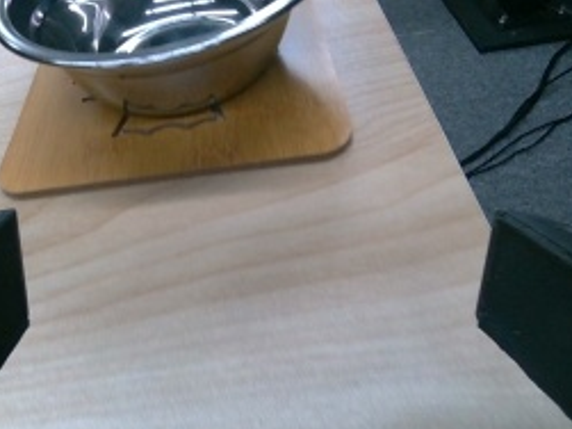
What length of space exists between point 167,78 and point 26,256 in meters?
0.080

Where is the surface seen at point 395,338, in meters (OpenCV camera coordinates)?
(0.029, 0.033, 0.140)

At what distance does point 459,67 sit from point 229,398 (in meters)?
1.290

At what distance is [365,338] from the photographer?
14.1cm

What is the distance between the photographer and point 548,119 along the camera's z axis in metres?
1.145

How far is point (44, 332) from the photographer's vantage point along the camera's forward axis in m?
0.145

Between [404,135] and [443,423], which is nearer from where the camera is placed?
[443,423]

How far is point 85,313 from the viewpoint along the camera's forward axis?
149 mm

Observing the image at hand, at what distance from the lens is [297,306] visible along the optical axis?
0.484 ft

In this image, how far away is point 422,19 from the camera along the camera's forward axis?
55.74 inches

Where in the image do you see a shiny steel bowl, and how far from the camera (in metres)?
(162,3), 0.241 metres

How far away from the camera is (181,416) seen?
0.129 metres

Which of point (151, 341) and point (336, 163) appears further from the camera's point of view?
point (336, 163)

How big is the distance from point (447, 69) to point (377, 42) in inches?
44.86

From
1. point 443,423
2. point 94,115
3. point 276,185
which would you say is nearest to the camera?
point 443,423

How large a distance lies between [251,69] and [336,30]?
0.197ft

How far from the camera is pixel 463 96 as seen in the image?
1.208 metres

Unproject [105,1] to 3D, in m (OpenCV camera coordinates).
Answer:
(-0.088, -0.105, 0.229)

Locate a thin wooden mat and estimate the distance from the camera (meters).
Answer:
(185, 140), 0.190 meters
